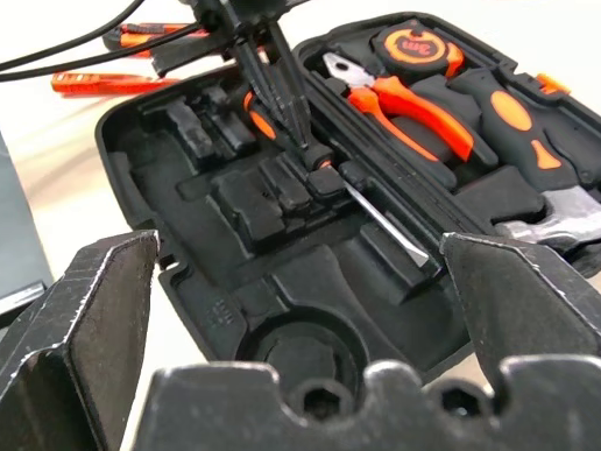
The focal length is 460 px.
[request] Tell me: the surface at 264,311 or the surface at 115,427, which is nearer the camera? Reply in plain English.
[reply] Pretty sure it's the surface at 115,427.
[request] What distance separates the surface at 271,76 from the camera, in inches? Reply in plain English.
[reply] About 10.9 inches.
[request] Check whether the distance from the camera to the surface at 92,190 is below 17 inches. (Y/N)
[reply] Y.
[request] Please compute the straight-line distance between the surface at 577,195 and the surface at 84,77. [inches] Reply in plain English.
[reply] Best guess: 13.3 inches.
